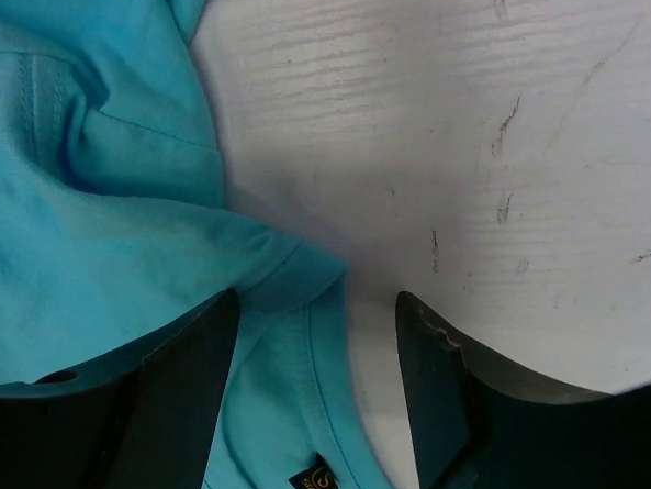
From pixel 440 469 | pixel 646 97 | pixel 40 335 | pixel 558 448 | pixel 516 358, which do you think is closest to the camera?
pixel 558 448

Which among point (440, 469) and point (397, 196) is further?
point (397, 196)

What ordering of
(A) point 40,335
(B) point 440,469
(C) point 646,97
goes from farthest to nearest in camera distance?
(A) point 40,335
(C) point 646,97
(B) point 440,469

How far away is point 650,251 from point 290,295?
0.368ft

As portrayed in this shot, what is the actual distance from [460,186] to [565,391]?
0.077 m

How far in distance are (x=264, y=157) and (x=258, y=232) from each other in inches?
0.95

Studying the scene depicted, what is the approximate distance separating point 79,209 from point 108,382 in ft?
0.225

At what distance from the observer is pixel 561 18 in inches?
4.30

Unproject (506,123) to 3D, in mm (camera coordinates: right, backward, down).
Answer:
(51, -121, -34)

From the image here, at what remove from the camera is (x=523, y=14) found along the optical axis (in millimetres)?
110

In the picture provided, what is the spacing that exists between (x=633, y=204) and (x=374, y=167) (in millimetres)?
76

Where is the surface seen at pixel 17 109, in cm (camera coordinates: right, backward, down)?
(-7.9, -11.1, -3.4)

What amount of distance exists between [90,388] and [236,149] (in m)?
0.091

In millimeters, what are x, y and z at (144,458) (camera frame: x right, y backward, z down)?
(-32, -75, 38)

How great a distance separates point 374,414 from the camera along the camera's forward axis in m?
0.168

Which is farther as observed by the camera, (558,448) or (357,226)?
(357,226)

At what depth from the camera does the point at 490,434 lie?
0.058 meters

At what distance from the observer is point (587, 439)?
41mm

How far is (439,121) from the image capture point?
12.4 cm

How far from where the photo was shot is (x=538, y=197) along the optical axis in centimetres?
12.7

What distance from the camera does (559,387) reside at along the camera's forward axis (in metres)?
0.068

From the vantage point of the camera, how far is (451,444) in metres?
0.077

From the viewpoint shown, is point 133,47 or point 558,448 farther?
point 133,47
